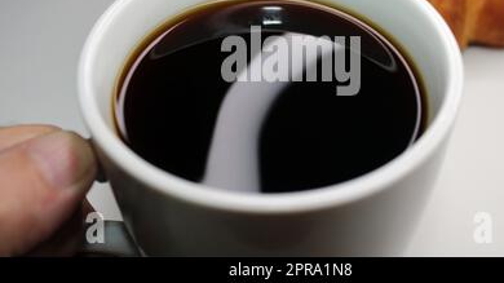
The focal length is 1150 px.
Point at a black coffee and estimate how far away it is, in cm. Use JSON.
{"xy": [264, 105], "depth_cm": 28.7}
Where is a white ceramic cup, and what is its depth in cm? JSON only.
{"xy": [288, 213], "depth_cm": 24.1}
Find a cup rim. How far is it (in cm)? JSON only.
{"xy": [269, 199], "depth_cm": 24.0}
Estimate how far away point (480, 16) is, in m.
0.420
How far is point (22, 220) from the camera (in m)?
0.285
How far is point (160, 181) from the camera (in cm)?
24.3
